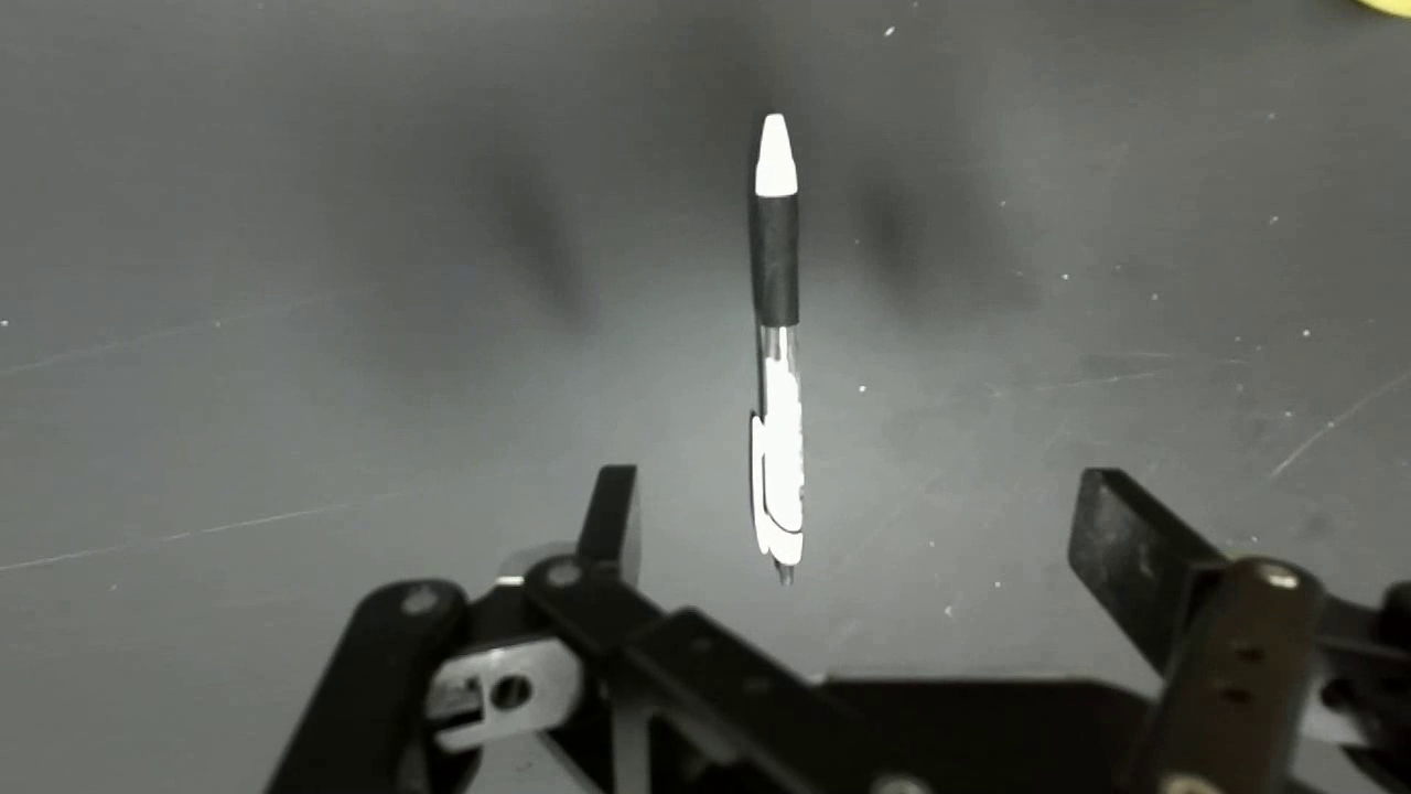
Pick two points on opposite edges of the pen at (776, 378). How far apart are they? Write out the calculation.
True size ≈ 13.8 cm
Endpoints: (775, 114), (777, 569)
Apparent size = √((777 - 775)² + (569 - 114)²) = 455 px
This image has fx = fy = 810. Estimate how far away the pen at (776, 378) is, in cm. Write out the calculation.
Depth = focal length · true size / apparent size = 810 · 13.8 / 455 = 24.6 cm
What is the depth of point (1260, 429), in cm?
25.9
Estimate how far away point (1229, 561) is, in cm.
12.2
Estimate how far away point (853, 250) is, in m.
0.224
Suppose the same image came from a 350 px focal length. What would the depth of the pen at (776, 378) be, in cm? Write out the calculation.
Depth = focal length · true size / apparent size = 350 · 13.8 / 455 = 10.6 cm
